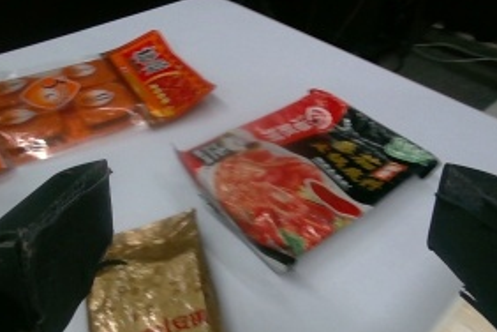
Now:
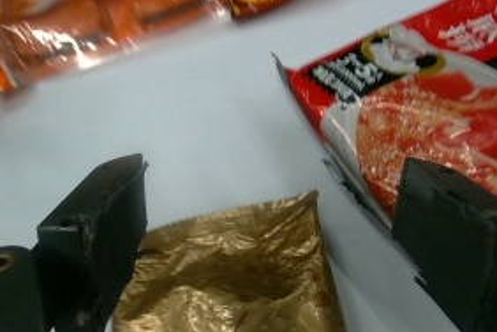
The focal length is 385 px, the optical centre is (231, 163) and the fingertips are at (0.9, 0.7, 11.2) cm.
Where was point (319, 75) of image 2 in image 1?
[196, 153]
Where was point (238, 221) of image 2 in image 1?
[154, 229]
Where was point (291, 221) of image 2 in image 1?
[182, 224]
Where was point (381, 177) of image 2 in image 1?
[227, 199]
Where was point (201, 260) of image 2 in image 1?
[133, 252]
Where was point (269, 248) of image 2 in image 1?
[171, 242]
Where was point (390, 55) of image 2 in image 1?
[233, 143]
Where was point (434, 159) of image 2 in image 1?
[250, 188]
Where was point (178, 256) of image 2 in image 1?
[120, 253]
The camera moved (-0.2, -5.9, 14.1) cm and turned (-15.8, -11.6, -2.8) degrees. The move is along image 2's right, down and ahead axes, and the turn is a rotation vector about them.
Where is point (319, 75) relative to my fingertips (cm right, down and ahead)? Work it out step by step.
Match in image 1: (196, 153)
Lens distortion: small
With the camera's turn undone = (196, 153) rotated by (15.8, 11.6, 2.8) degrees = (278, 43)
Shift in x = 278 - 319 = -41 px
Pixels from centre = 278 - 231 = 47 px
Depth = (focal length * move right - pixels from centre * move ahead) / shift = (385 * (-0.2) - 47 * 14.1) / (-41) = (-77 - 662.7) / (-41) = -739.7 / (-41) = 18.0 cm
Right of the camera = (x - centre x) * depth / focal length = (319 - 231) * 18.0 / 385 = 4.1 cm
Down from the camera = (y - centre y) * depth / focal length = (75 - 163) * 18.0 / 385 = -4.1 cm
From the fingertips = (right, down, depth) - fingertips = (4.1, -4.1, 18.0) - (0.9, 0.7, 11.2) = (3.2, -4.8, 6.8) cm
Between the fingers? no
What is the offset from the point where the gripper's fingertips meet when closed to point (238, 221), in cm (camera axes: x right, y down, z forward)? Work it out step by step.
Match in image 1: (154, 229)
Lens distortion: small
With the camera's turn undone = (154, 229) rotated by (15.8, 11.6, 2.8) degrees = (233, 120)
Shift in y = 120 - 221 = -101 px
Pixels from centre = 120 - 163 = -43 px
Depth = (focal length * move down - pixels from centre * move ahead) / shift = (385 * (-5.9) - (-43) * 14.1) / (-101) = (-2271.5 - (-606.3)) / (-101) = -1665.2 / (-101) = 16.5 cm
Right of the camera = (x - centre x) * depth / focal length = (238 - 231) * 16.5 / 385 = 0.3 cm
Down from the camera = (y - centre y) * depth / focal length = (221 - 163) * 16.5 / 385 = 2.5 cm
From the fingertips = (right, down, depth) - fingertips = (0.3, 2.5, 16.5) - (0.9, 0.7, 11.2) = (-0.6, 1.8, 5.3) cm
Between the fingers? no
